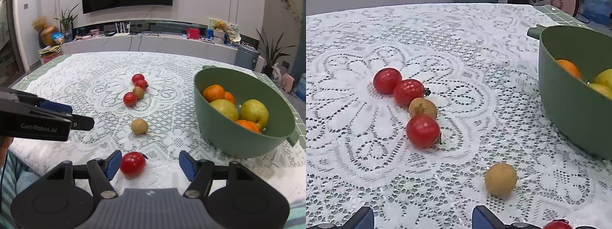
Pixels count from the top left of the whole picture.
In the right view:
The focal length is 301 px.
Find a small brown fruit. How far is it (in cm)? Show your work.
Position in the image: (423, 108)
Edge pixels: (409, 107), (437, 109)
Apparent span = sqrt((437 - 409)^2 + (109 - 107)^2) = 28 px
True span ≈ 2.7 cm
Depth = focal length * true span / apparent span = 301 * 2.7 / 28 = 29.0 cm
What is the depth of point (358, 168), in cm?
24.9
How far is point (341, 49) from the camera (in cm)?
40.9
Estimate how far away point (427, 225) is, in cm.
21.4
